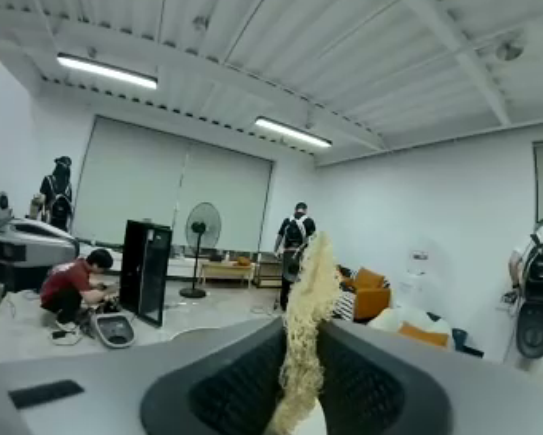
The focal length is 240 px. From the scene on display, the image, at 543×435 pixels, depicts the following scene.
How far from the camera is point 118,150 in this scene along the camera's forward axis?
12.878ft

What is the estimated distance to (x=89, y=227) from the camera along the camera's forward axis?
12.415 feet

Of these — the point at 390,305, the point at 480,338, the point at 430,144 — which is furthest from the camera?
the point at 390,305

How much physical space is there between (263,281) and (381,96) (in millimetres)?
3762

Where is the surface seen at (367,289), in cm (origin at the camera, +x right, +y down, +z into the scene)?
(133.9, 104.4, 320.3)

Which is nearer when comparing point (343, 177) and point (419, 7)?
point (419, 7)

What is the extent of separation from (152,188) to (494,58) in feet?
16.645

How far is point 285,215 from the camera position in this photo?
5069 millimetres

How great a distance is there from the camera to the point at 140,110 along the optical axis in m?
3.824

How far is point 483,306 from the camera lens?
2071mm

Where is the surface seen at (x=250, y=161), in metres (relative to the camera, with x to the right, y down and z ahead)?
(-0.443, -1.153, 4.937)

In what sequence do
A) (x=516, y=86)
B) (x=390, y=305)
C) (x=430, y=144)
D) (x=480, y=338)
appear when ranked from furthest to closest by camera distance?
(x=390, y=305)
(x=430, y=144)
(x=480, y=338)
(x=516, y=86)

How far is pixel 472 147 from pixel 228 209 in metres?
4.259

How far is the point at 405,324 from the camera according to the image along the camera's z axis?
244.2 cm

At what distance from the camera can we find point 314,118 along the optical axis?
2948 millimetres

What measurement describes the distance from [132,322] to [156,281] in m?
0.530

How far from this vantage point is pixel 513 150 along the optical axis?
1901 millimetres

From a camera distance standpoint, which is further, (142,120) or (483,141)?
(142,120)

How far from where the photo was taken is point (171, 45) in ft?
6.999

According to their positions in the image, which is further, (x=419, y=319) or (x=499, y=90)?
(x=419, y=319)

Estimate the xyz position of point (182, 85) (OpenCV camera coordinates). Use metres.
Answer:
(-1.273, -1.792, 3.007)

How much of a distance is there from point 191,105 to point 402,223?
12.488 feet

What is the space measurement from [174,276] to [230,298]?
120.1 cm
